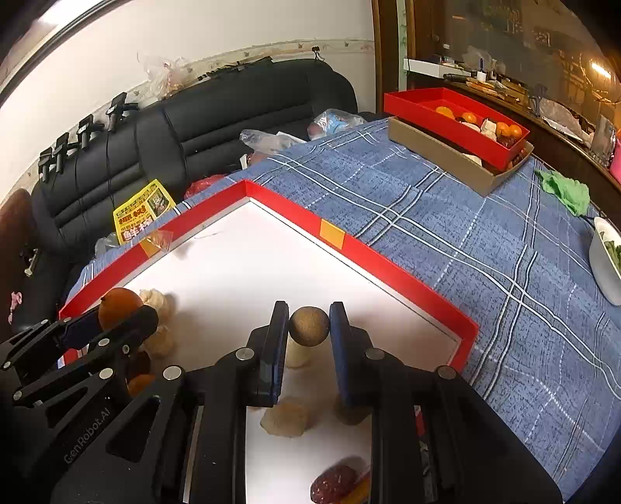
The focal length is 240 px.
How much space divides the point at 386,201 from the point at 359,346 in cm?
20.9

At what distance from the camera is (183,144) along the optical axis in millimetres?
848

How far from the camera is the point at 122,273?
186 millimetres

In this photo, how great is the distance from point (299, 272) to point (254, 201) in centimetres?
11.1

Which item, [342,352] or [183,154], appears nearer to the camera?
[342,352]

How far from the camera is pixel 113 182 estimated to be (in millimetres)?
766

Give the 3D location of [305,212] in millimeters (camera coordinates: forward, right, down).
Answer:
(209, -2, -36)

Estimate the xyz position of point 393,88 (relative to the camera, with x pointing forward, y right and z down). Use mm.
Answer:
(1044, 482, -923)

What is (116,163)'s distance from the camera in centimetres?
73.8

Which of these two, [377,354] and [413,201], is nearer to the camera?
[377,354]

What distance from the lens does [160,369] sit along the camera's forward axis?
0.456 ft

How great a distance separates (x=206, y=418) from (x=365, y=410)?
0.110 metres

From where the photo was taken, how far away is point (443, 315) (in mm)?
145

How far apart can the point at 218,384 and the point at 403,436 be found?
0.177 feet

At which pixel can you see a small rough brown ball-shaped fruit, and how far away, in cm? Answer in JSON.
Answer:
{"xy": [308, 325], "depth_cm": 10.9}

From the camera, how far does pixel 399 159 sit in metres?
0.317

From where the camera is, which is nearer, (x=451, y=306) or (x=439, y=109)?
(x=451, y=306)

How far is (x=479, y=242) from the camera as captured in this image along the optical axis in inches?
7.91
